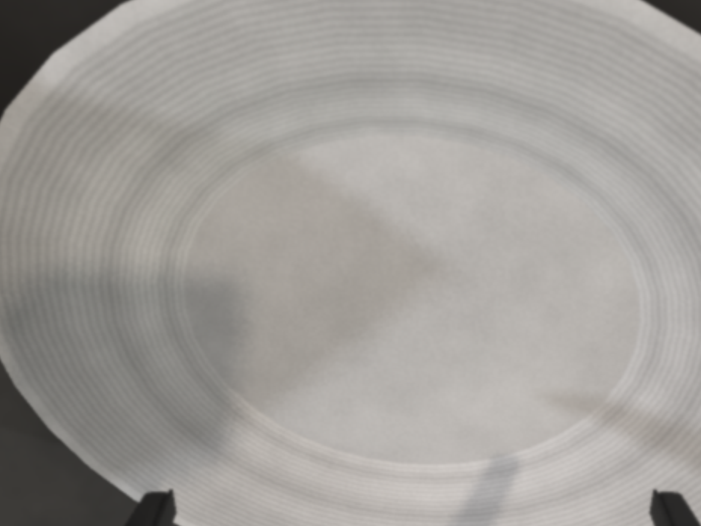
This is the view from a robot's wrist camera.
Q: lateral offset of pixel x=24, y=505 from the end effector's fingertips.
left 12.4 cm

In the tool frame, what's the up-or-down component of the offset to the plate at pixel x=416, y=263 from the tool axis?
up 2.7 cm

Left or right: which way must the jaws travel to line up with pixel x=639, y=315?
right

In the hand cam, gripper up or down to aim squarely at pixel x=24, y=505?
down

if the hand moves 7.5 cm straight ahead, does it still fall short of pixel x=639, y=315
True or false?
false

